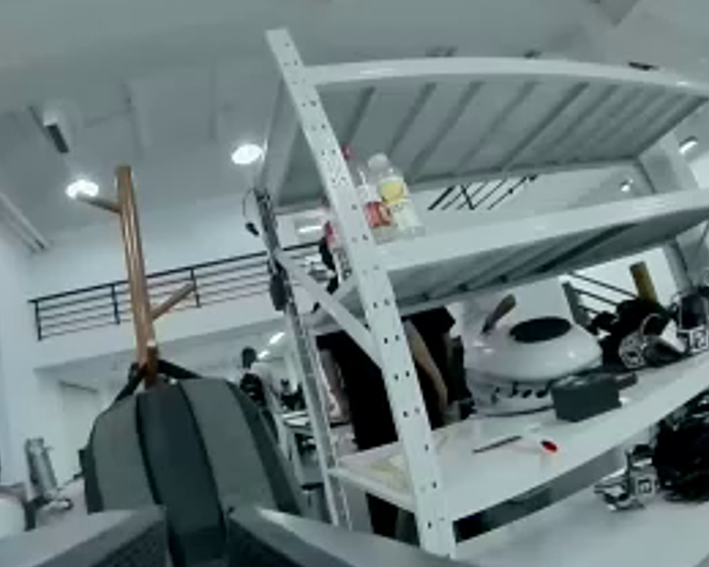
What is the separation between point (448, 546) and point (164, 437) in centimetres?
49.0

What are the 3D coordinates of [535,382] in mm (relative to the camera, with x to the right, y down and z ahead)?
(509, 264, 1168)

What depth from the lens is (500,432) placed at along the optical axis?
1.042m

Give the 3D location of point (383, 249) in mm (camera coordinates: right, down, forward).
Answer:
(50, -59, 743)

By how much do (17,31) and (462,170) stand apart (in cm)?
180.6

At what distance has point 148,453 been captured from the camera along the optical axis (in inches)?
17.31

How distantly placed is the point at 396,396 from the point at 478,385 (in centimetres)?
77.3

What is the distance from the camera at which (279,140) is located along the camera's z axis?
1.059 meters

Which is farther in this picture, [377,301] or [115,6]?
[115,6]

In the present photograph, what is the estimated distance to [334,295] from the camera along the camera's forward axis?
974 millimetres

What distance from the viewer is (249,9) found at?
4.934 ft

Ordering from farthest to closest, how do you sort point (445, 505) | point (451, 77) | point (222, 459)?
point (451, 77)
point (445, 505)
point (222, 459)

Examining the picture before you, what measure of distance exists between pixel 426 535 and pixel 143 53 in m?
1.780

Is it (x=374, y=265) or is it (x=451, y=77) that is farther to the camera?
(x=451, y=77)

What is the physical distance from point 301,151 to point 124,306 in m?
5.439

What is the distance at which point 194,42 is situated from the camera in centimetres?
146.0

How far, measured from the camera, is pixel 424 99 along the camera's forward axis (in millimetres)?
1067

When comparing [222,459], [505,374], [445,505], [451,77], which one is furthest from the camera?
[505,374]

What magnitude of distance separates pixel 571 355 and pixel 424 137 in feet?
2.417

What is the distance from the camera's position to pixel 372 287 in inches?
28.14

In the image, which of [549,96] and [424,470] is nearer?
[424,470]

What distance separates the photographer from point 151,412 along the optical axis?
1.556 ft

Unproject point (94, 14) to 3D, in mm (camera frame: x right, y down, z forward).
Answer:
(-909, -1078, 1210)
